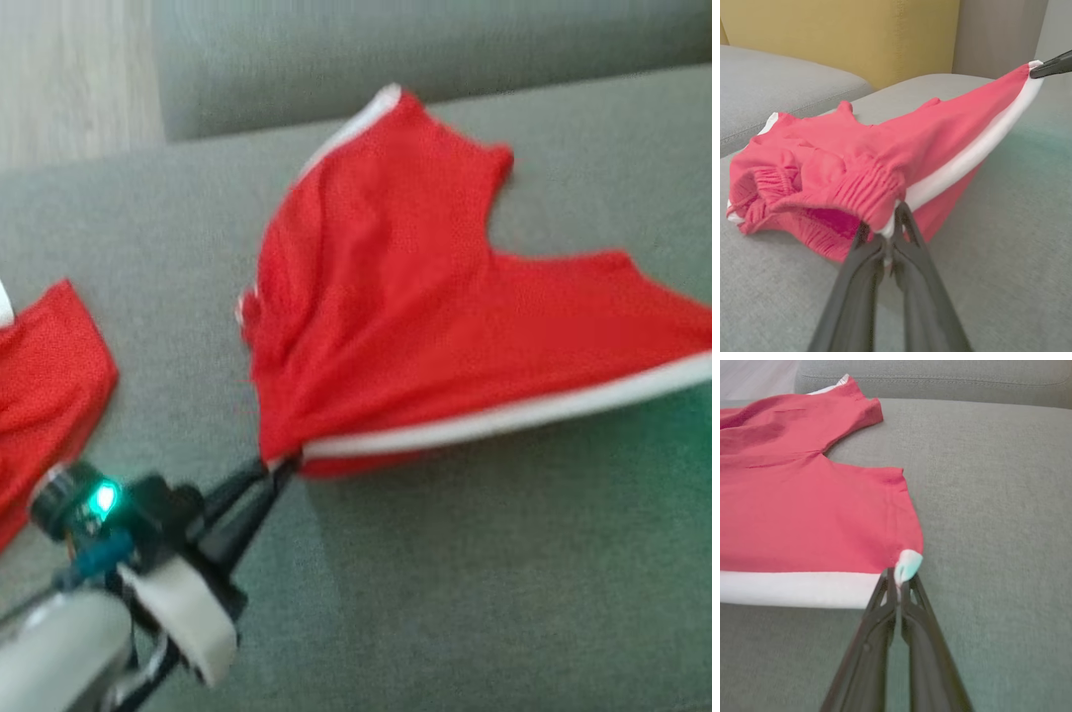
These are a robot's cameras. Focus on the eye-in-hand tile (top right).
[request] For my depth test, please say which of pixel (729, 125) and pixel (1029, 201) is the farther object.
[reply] Pixel (729, 125)
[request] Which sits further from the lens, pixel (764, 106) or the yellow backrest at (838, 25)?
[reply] The yellow backrest at (838, 25)
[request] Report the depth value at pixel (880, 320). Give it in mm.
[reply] 157 mm
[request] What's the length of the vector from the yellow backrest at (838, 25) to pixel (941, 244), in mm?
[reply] 779 mm
